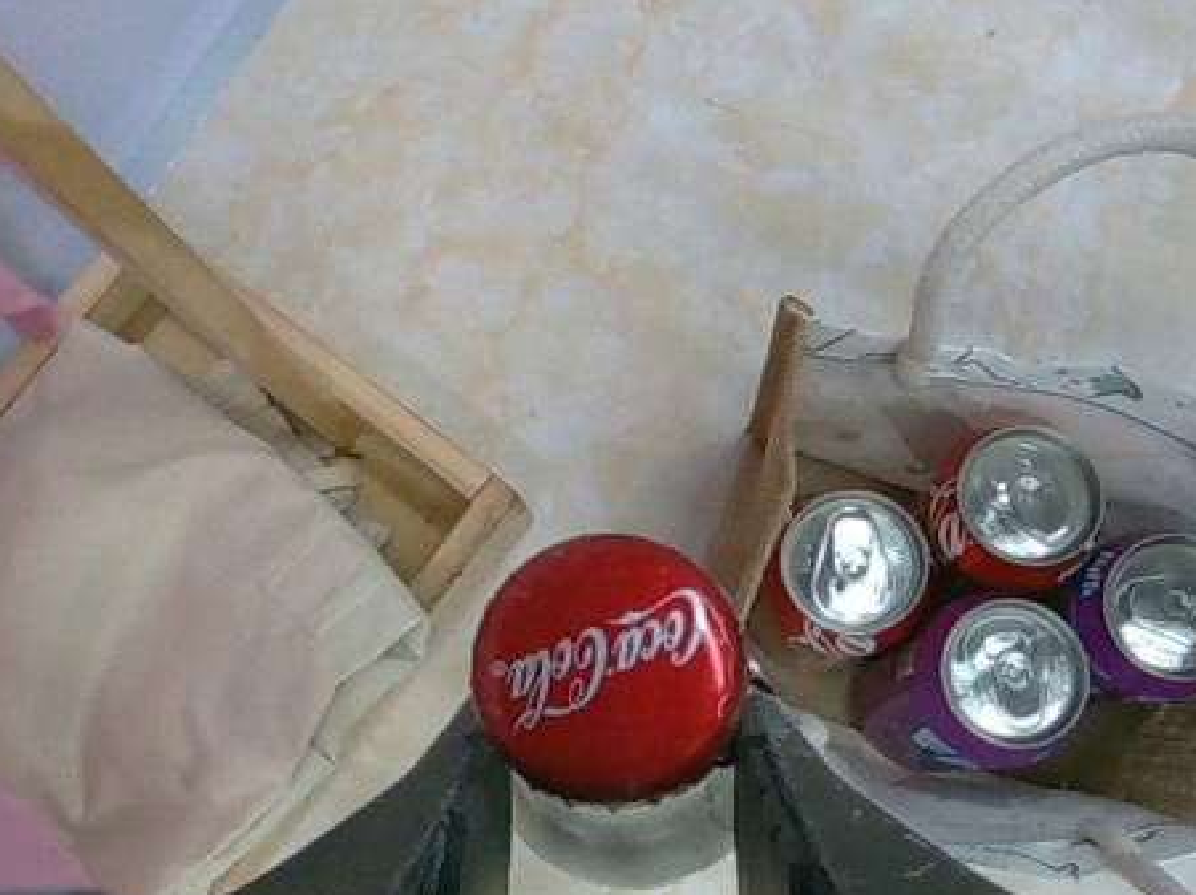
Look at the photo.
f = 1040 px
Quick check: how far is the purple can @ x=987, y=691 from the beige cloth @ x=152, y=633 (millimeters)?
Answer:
335 mm.
